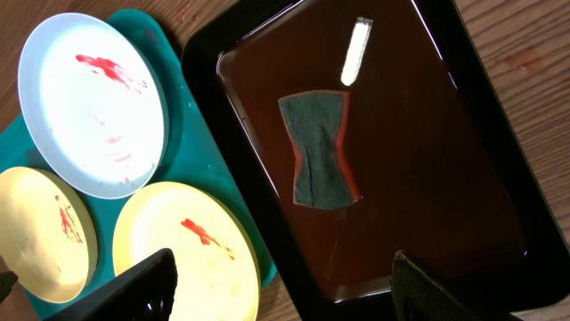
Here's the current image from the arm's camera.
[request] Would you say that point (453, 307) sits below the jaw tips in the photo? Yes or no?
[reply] yes
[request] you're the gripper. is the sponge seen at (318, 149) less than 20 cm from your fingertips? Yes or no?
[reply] yes
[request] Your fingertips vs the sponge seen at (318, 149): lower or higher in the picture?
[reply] lower
